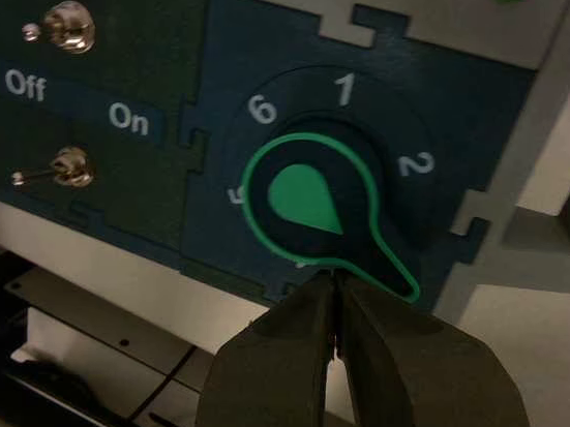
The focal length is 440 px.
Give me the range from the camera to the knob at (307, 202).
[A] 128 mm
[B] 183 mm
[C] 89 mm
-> A
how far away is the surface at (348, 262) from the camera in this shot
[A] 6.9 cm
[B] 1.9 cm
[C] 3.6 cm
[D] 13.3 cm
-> D
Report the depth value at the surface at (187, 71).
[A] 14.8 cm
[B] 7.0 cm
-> A
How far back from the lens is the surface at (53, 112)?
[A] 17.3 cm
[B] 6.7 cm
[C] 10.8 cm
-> A
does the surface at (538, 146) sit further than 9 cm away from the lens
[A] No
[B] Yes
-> B
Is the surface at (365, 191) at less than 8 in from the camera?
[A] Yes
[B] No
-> A
